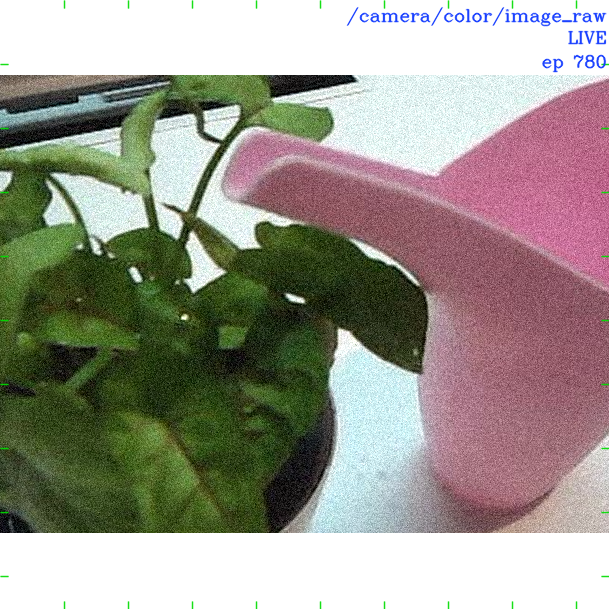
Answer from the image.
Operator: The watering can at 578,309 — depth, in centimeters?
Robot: The watering can at 578,309 sits about 29.3 centimetres away.
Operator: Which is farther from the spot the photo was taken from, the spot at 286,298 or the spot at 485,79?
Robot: Farther: the spot at 485,79
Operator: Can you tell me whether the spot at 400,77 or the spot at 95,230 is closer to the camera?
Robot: That would be the spot at 95,230.
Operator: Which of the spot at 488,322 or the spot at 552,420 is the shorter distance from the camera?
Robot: That's the spot at 488,322.
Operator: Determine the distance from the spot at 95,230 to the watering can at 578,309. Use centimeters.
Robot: Around 39.2 centimetres, point to point.
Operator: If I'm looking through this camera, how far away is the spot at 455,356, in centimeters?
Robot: 34.5 centimetres, roughly.
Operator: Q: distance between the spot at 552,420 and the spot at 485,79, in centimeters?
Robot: Close to 48.8 centimetres.
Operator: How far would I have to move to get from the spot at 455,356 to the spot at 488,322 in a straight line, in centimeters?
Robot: approx 4.3 centimetres
